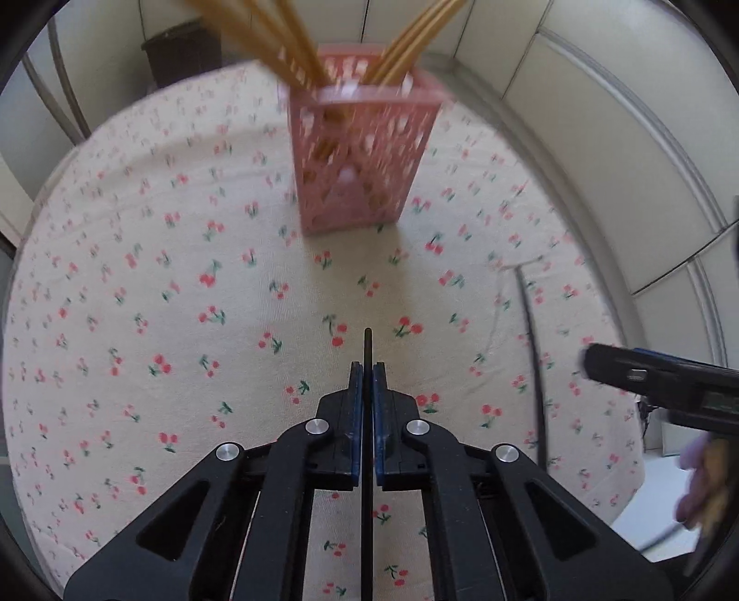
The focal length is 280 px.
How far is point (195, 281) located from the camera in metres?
0.16

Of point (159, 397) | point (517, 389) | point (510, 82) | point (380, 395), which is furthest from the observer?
point (510, 82)

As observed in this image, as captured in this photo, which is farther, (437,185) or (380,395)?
(437,185)

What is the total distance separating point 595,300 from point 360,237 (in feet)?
0.72

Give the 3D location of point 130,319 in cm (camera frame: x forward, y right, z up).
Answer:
(13.9, -15.9, -1.2)

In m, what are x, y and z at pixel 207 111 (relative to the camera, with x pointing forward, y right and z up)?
(0.218, -0.173, 0.204)

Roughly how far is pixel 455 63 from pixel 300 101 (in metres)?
1.29

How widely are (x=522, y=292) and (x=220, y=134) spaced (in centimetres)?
29.3

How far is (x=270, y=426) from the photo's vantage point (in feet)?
0.44

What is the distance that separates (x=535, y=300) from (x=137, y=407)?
0.930ft

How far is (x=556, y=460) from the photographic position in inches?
5.71

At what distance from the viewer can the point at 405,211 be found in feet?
0.66

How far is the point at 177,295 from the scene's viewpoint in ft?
0.50

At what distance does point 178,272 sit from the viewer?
158mm

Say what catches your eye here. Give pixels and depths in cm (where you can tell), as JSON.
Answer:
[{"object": "cherry-print tablecloth", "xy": [138, 301], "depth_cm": 14.5}, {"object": "black chopstick", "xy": [368, 347]}, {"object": "dark bin", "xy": [180, 50]}, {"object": "pink perforated holder", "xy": [360, 156], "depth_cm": 12.9}]

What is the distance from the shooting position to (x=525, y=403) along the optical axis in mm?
159

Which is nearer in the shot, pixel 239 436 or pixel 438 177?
pixel 239 436

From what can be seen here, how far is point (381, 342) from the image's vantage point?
0.532ft
